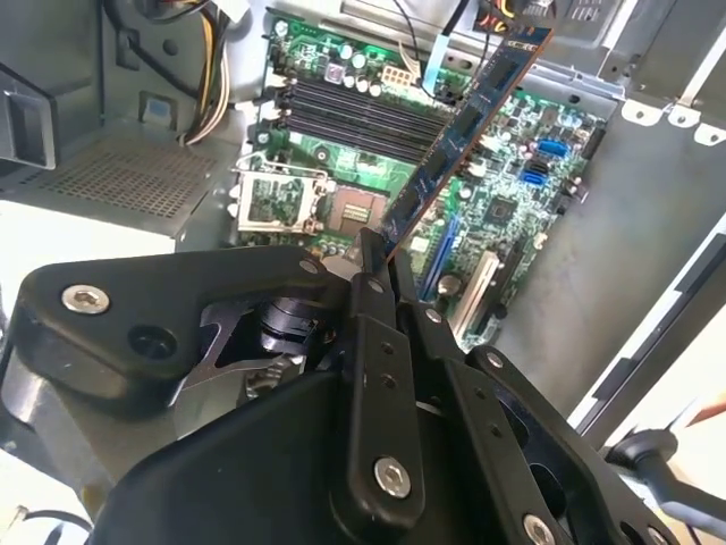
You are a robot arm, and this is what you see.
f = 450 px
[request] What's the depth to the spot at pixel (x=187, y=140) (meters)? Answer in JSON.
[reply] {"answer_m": 0.307}
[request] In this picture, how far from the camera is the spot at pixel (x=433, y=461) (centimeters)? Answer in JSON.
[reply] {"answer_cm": 7.7}
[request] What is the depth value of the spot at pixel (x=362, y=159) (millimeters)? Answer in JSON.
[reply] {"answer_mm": 330}
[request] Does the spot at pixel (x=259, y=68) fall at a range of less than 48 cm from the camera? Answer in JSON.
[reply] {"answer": true}
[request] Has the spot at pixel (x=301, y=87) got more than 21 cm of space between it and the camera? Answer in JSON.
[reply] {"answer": true}
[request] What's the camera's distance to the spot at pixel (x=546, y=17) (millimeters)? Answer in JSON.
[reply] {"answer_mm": 234}
